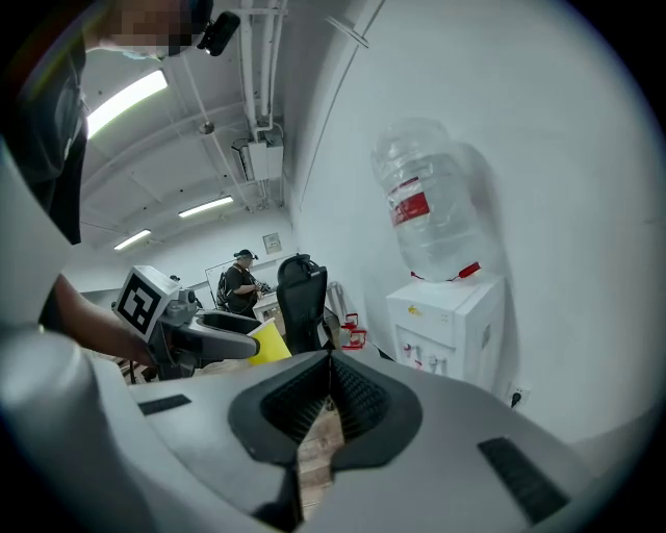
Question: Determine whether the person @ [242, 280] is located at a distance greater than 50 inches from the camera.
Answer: Yes.

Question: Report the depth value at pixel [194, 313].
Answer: The camera is 18.1 centimetres from pixel [194, 313].

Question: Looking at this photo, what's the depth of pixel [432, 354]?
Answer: Looks like 38.0 centimetres.

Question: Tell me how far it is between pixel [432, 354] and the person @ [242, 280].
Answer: I'd say 220.5 centimetres.

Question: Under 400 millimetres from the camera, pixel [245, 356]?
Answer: Yes.

